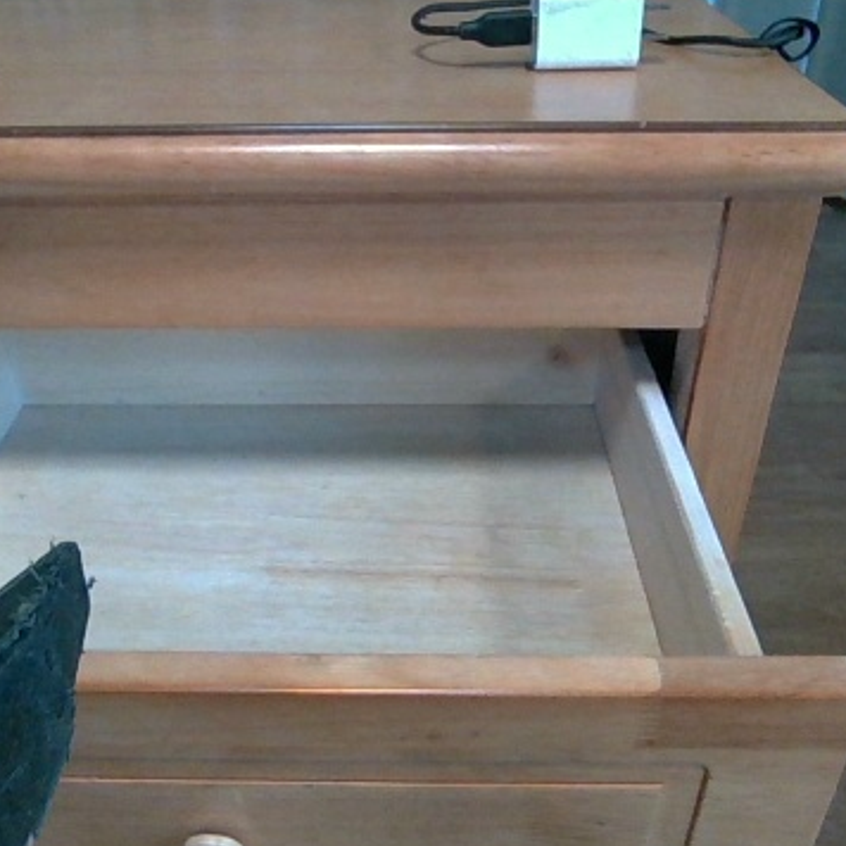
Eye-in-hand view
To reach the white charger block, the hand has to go right.
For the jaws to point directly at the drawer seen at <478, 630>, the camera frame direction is down.
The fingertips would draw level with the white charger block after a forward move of 36.4 cm.
